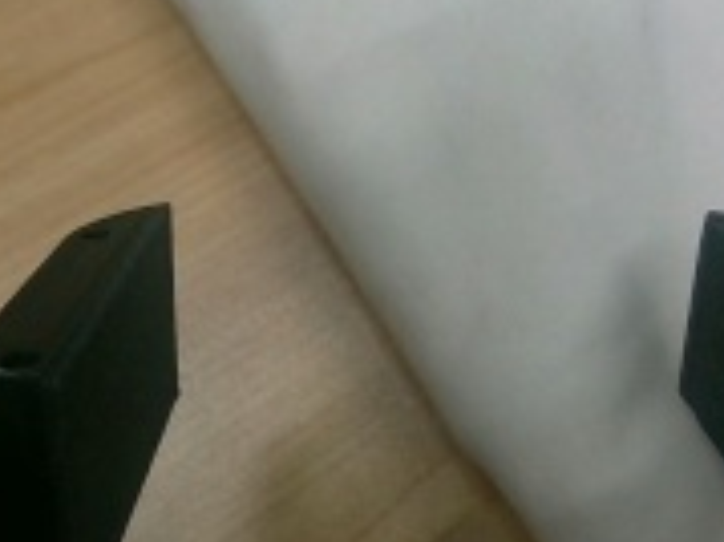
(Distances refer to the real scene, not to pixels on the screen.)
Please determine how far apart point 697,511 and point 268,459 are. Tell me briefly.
roughly 5.9 centimetres
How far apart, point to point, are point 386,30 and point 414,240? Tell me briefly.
approx 3.1 centimetres
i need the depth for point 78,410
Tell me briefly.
Approximately 7.2 centimetres.
